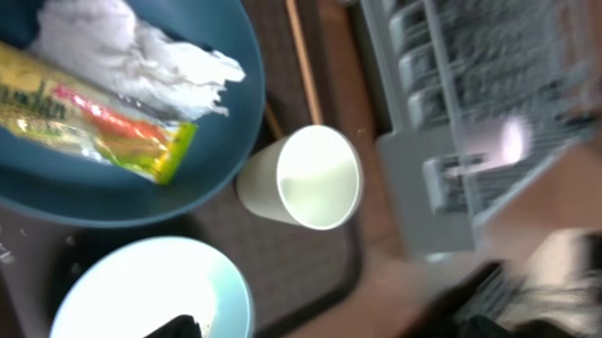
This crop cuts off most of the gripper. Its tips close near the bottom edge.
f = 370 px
**Question:** For alignment with the white tissue at pixel <102, 44>, is a rightward move of the end effector required? True or false?
**Answer:** False.

**Question:** In order to align with the big dark-blue bowl at pixel <69, 191>, should the arm translate left or right? Tell me briefly.
**Answer:** Left.

**Question:** does the gripper need to shift left to line up with the yellow-green wrapper at pixel <55, 111>
True or false?
**Answer:** True.

**Question:** The big dark-blue bowl at pixel <69, 191> — how far ahead of the fingertips along the approach axis? Tell me briefly.
**Answer:** 13.3 centimeters in the pointing direction.

**Question:** How far above or below the gripper's pointing line does the yellow-green wrapper at pixel <55, 111> sit in the in-hand camera? Answer in a sentence.
**Answer:** Go 2.7 centimeters up.

